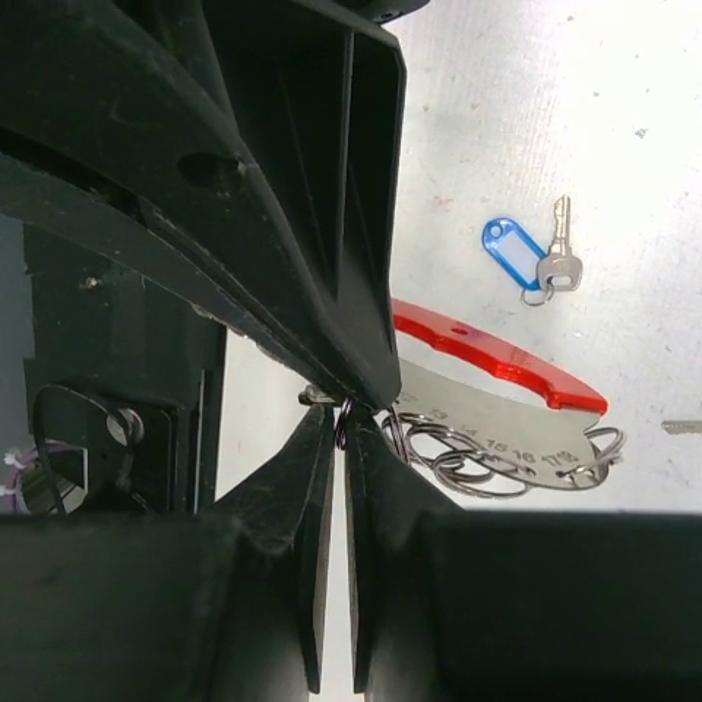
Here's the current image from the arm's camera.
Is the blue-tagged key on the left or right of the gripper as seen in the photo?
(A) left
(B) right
(B) right
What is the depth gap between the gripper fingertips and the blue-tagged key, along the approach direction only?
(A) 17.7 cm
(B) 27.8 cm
(A) 17.7 cm
